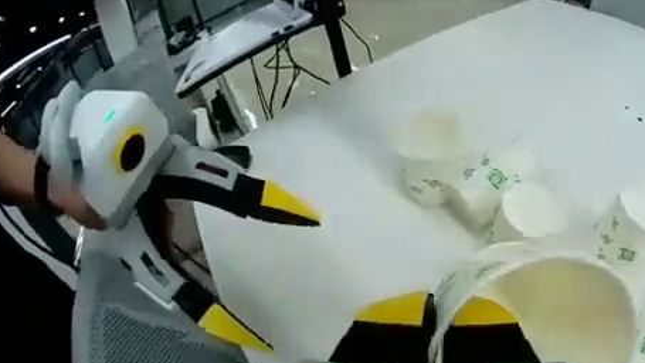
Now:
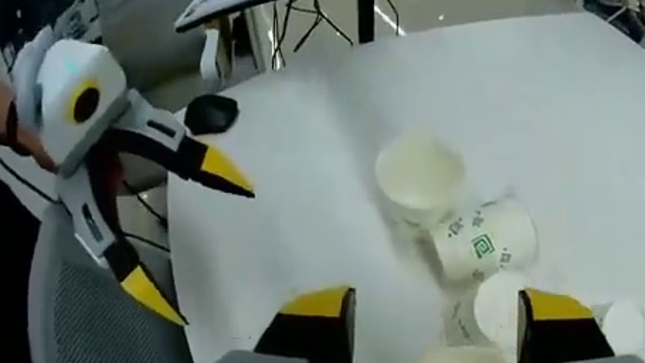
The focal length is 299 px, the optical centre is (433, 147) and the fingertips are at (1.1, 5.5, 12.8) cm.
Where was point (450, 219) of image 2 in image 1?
[463, 166]
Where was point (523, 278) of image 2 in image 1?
[540, 187]
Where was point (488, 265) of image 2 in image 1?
[505, 188]
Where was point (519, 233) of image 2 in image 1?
[524, 160]
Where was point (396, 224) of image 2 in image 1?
[420, 191]
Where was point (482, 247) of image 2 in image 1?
[496, 179]
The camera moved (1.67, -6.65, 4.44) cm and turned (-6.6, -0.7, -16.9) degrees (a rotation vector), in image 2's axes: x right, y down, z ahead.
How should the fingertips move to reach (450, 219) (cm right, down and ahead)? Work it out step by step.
Same point in image 1: (463, 166)
Lens distortion: small
Corrected for the turn = (463, 166) rotated by (6.6, 0.7, 16.9) degrees = (465, 140)
Disparity in y = 140 - 219 = -79 px
Pixels from centre = 140 - 147 = -7 px
Depth = (focal length * move down - pixels from centre * move ahead) / disparity = (299 * (-6.65) - (-7) * 4.44) / (-79) = (-1988.35 - (-31.08)) / (-79) = -1957.27 / (-79) = 24.8 cm
Right of the camera = (x - centre x) * depth / focal length = (450 - 433) * 24.8 / 299 = 1.4 cm
Down from the camera = (y - centre y) * depth / focal length = (219 - 147) * 24.8 / 299 = 6.0 cm
From the fingertips = (right, down, depth) - fingertips = (1.4, 6.0, 24.8) - (1.1, 5.5, 12.8) = (0.3, 0.5, 12.0) cm
Between the fingers? no
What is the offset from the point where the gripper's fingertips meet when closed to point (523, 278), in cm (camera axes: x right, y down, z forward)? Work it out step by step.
Same point in image 1: (540, 187)
Lens distortion: too large to triangulate
Depth by eye ~ 19.1 cm
Right of the camera ~ 6.4 cm
Down from the camera ~ 9.3 cm
From the fingertips = (right, down, depth) - fingertips = (6.4, 9.3, 19.1) - (1.1, 5.5, 12.8) = (5.3, 3.8, 6.3) cm
Between the fingers? no
